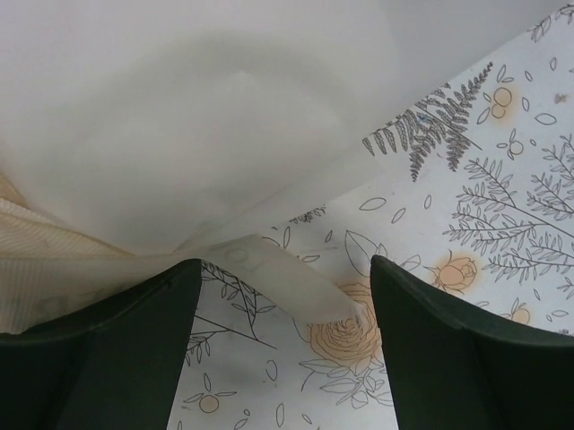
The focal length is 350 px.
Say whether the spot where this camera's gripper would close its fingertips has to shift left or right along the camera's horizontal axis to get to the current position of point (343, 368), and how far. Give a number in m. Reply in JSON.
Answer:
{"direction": "right", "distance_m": 0.028}

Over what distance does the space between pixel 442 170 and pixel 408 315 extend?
0.277ft

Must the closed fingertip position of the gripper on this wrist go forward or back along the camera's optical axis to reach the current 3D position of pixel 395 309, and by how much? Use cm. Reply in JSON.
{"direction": "back", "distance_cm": 3.7}

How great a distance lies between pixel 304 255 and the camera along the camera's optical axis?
15.8 cm

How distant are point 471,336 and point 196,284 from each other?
105mm

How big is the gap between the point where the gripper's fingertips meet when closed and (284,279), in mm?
11

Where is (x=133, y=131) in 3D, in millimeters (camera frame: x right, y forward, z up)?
(-55, 124, 31)

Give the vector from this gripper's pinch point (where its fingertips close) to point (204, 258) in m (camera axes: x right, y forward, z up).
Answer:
(-0.034, 0.001, 0.002)

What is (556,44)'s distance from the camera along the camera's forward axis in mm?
156

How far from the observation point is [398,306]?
11.1 centimetres

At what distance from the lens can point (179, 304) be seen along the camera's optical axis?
12.1cm

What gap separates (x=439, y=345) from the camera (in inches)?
3.17

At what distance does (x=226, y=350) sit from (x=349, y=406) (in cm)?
6.8

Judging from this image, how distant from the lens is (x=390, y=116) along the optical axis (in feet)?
0.500

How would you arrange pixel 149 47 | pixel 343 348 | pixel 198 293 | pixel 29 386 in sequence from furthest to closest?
pixel 343 348
pixel 198 293
pixel 149 47
pixel 29 386

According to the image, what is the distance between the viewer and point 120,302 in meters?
0.092

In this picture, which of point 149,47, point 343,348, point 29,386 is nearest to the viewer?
point 29,386

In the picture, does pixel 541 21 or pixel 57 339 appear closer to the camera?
pixel 57 339

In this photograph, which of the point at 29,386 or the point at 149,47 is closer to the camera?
the point at 29,386

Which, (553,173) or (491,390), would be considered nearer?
(491,390)

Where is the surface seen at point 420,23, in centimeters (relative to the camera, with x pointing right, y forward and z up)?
(5.6, 14.6, 8.2)

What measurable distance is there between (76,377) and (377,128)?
0.447 feet

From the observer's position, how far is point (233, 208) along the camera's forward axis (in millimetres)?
142

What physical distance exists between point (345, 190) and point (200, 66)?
0.077m

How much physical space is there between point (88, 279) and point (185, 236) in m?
0.037

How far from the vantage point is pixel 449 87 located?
153 mm

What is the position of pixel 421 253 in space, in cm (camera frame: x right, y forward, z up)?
(6.3, 16.5, -1.6)
